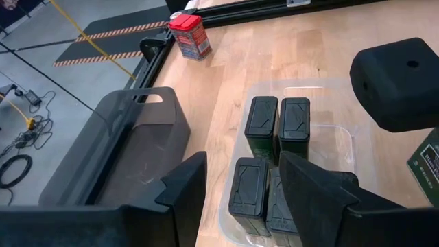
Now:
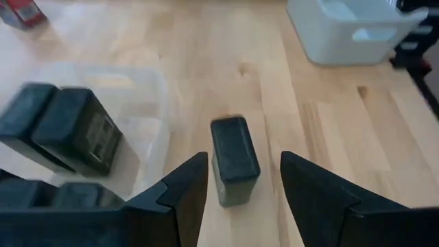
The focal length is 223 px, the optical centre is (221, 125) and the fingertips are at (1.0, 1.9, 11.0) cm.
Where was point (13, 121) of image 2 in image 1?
[260, 125]
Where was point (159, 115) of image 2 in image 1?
[335, 122]
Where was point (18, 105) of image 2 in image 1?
[258, 113]
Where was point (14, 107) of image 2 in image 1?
[255, 114]
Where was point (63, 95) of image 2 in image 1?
[289, 103]
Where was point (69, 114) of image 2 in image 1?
[302, 118]
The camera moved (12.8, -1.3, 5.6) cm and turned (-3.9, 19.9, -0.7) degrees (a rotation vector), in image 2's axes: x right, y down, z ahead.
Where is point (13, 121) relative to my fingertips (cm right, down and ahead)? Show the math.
Match in image 1: (260, 125)
Lens distortion: small
Without the rotation = (260, 125) rotated by (3.9, -19.9, 0.7) degrees = (182, 110)
Disparity in x = 182 - 13 = 169 px
Pixels from centre = 182 - 221 = -39 px
Depth = (focal length * move right - pixels from centre * move ahead) / disparity = (223 * 12.8 - (-39) * 5.6) / 169 = (2854.4 - (-218.4)) / 169 = 3072.8 / 169 = 18.2 cm
Right of the camera ≈ -17.2 cm
Down from the camera ≈ -0.3 cm
From the fingertips = (right, down, depth) - fingertips = (-17.2, -0.3, 18.2) - (1.0, 1.9, 11.0) = (-18.2, -2.2, 7.2) cm
Would closing now pinch that exact spot? no
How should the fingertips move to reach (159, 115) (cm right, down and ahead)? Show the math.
Match in image 1: (335, 122)
Lens distortion: small
Without the rotation = (335, 122) rotated by (3.9, -19.9, 0.7) degrees = (249, 109)
Disparity in x = 249 - 159 = 90 px
Pixels from centre = 249 - 221 = 28 px
Depth = (focal length * move right - pixels from centre * move ahead) / disparity = (223 * 12.8 - 28 * 5.6) / 90 = (2854.4 - 156.8) / 90 = 2697.6 / 90 = 30.0 cm
Right of the camera = (x - centre x) * depth / focal length = (159 - 221) * 30.0 / 223 = -8.3 cm
Down from the camera = (y - centre y) * depth / focal length = (115 - 125) * 30.0 / 223 = -1.3 cm
From the fingertips = (right, down, depth) - fingertips = (-8.3, -1.3, 30.0) - (1.0, 1.9, 11.0) = (-9.3, -3.2, 19.0) cm
Would closing now pinch that exact spot? no
